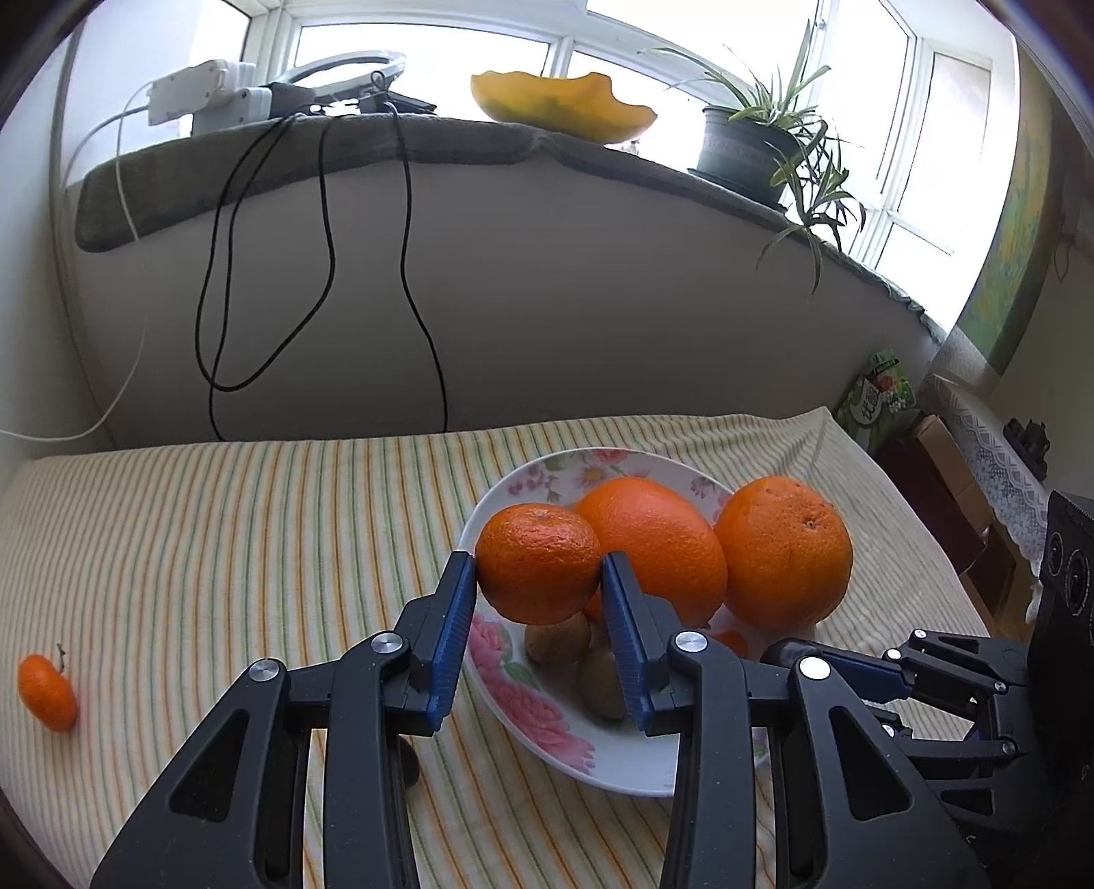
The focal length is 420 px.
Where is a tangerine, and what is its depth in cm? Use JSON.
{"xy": [539, 561], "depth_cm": 11.2}
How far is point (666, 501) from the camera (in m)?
0.16
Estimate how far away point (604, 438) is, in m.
0.29
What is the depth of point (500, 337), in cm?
39.5
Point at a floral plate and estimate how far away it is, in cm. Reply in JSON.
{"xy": [548, 725], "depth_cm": 12.4}
